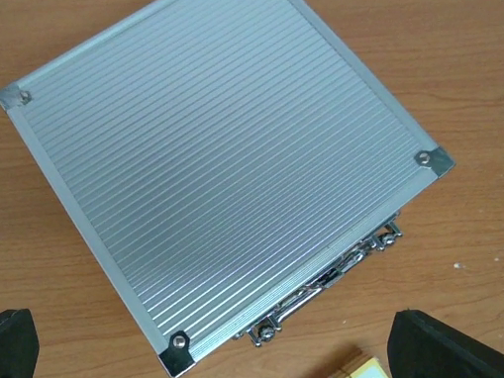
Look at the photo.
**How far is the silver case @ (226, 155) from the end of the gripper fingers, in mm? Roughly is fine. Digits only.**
140

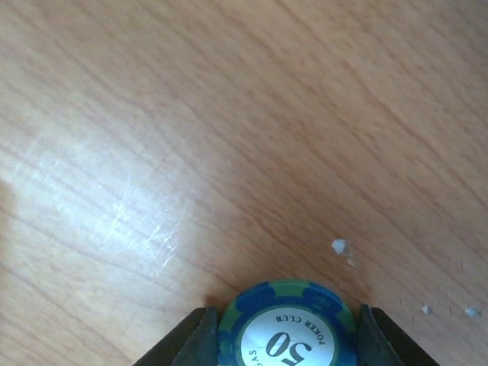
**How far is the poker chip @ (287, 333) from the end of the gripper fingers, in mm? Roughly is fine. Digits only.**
4

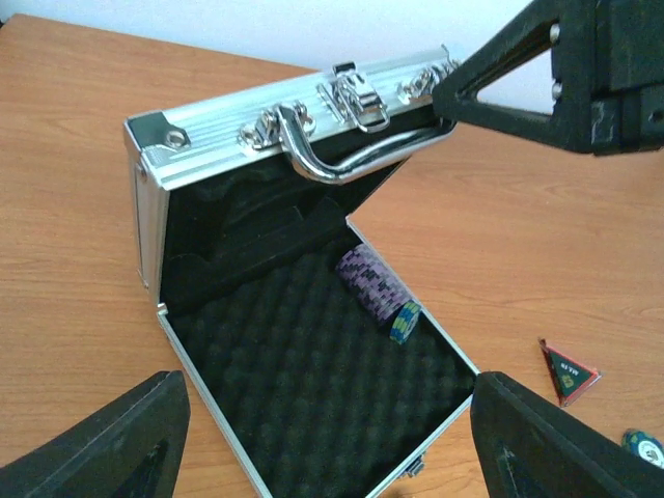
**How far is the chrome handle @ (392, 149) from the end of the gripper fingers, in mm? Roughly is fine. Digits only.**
125

